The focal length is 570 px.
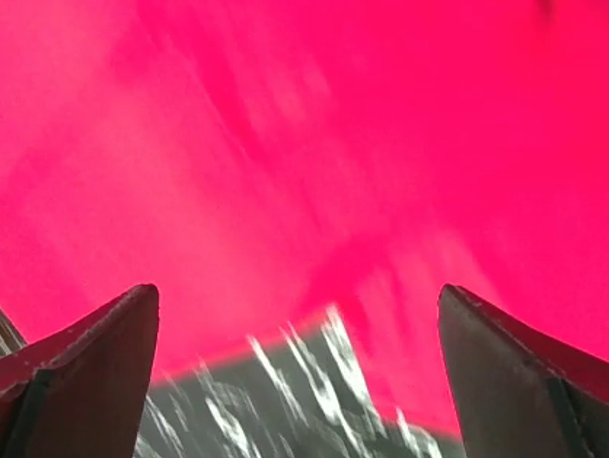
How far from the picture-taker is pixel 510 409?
0.099 metres

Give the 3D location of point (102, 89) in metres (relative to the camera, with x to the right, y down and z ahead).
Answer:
(-0.139, -0.096, 0.391)

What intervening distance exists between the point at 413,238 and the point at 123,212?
236 mm

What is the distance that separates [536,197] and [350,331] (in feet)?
0.512

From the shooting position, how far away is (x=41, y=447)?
8.3cm

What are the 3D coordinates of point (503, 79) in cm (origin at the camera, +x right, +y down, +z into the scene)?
(9.0, -6.8, 25.8)

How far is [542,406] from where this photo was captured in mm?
86

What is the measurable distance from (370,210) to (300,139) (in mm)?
57

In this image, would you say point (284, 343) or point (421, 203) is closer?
point (421, 203)

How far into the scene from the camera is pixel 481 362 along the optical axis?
115 millimetres

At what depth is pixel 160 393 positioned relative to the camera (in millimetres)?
545

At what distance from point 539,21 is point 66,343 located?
226 millimetres

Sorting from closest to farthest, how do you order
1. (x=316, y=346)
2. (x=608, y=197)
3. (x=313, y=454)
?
(x=608, y=197) → (x=316, y=346) → (x=313, y=454)

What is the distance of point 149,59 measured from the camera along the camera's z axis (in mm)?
356

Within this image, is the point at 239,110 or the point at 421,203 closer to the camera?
the point at 421,203

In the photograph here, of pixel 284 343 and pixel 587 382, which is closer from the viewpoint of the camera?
pixel 587 382

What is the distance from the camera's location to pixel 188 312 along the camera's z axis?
46.1 centimetres

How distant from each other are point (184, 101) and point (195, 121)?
1.4 cm

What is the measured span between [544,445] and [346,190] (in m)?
0.249

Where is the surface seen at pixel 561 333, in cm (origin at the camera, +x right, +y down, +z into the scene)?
(13.6, 5.5, 30.2)

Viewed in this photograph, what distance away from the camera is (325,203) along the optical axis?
340 mm

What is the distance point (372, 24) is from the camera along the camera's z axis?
0.275 m

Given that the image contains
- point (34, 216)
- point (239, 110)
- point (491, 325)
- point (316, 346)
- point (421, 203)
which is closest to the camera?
point (491, 325)
